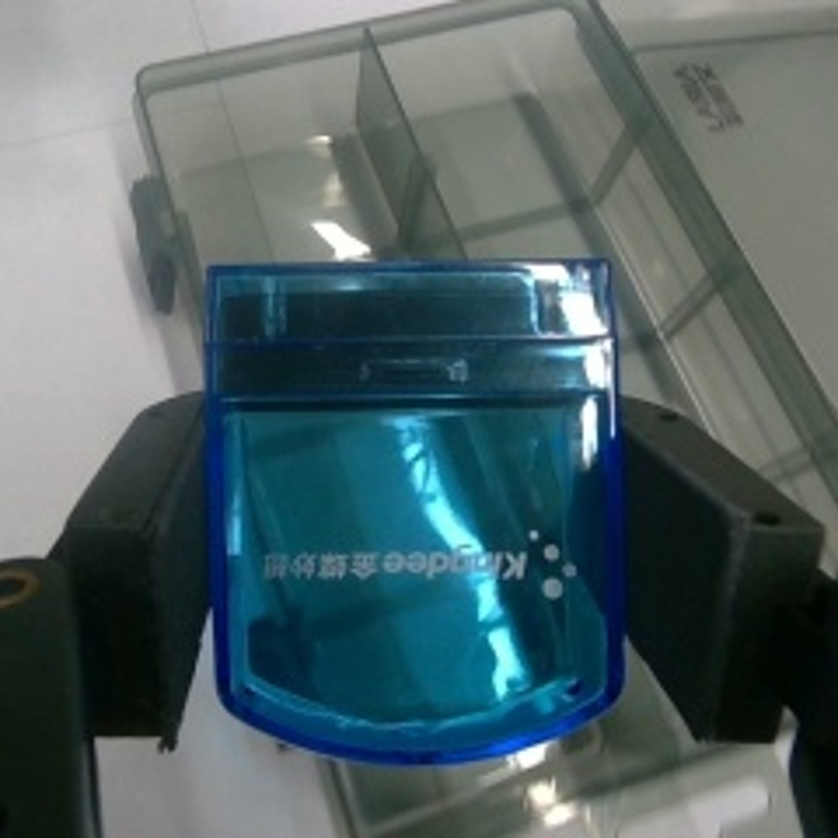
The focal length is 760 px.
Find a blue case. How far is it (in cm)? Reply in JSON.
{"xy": [413, 469], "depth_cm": 8.4}
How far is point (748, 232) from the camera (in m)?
0.236
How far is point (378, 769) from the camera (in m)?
0.177
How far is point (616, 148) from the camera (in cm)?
24.2
